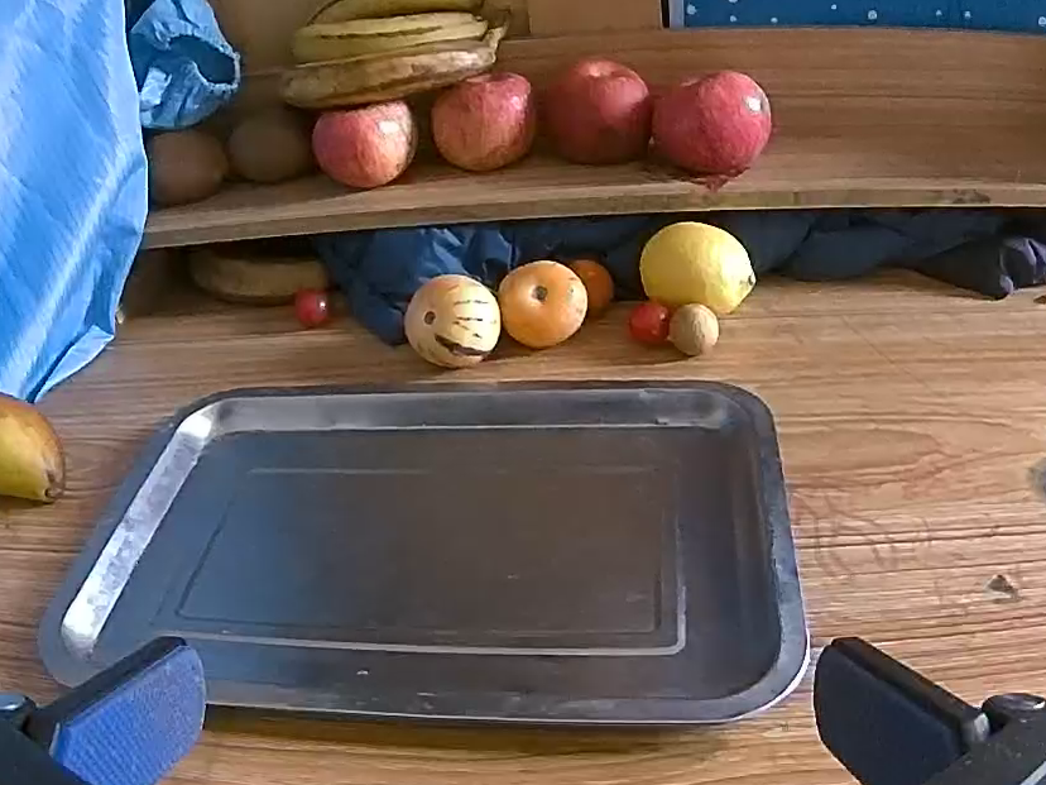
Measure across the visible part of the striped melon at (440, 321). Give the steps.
Actual span ≈ 5.3 cm
Opposite edges: (403, 321), (499, 321)
Span in the image = 499 − 403 = 96 px
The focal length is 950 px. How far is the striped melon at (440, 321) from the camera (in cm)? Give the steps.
Depth = focal length × actual span / span in the image = 950 × 5.3 / 96 = 52.4 cm
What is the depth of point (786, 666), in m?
0.305
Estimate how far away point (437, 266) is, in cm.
55.4
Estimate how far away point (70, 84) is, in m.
0.526
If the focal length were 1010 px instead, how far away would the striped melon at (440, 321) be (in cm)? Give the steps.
Depth = focal length × actual span / span in the image = 1010 × 5.3 / 96 = 55.8 cm
